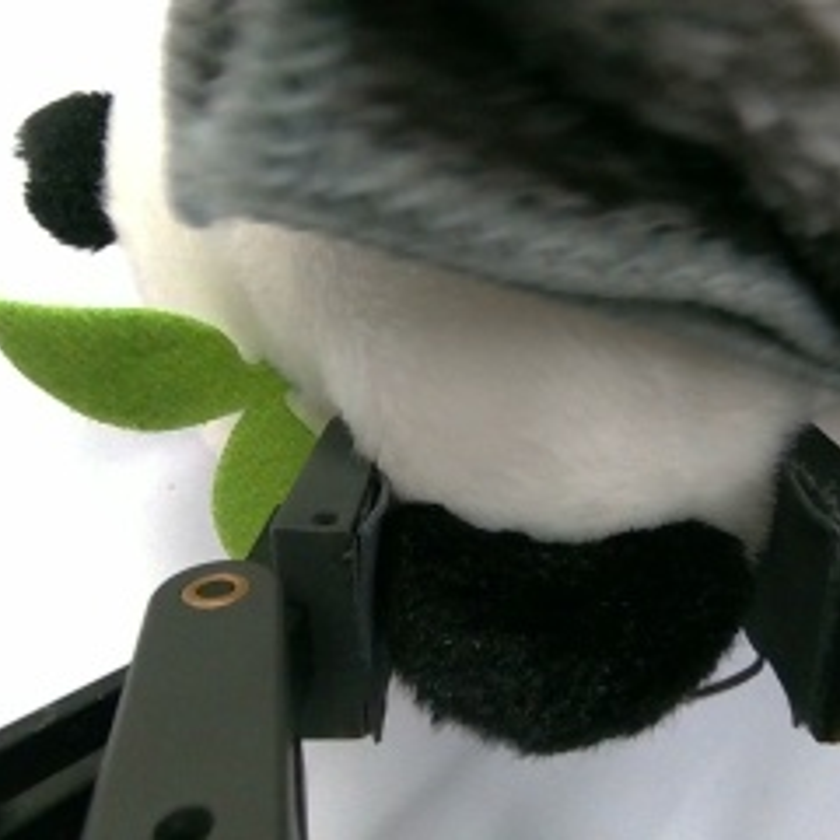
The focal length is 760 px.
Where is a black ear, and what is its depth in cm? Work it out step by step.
Pixel: (554, 638)
Edges: (551, 751), (565, 549)
Apparent size = √((565 - 551)² + (751 - 549)²) = 202 px
Physical size ≈ 2.2 cm
Distance = focal length · physical size / apparent size = 760 · 2.2 / 202 = 8.3 cm
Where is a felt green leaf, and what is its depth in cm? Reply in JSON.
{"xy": [145, 369], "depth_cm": 9.9}
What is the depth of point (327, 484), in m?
0.081
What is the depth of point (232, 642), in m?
0.062
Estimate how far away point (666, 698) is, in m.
0.084
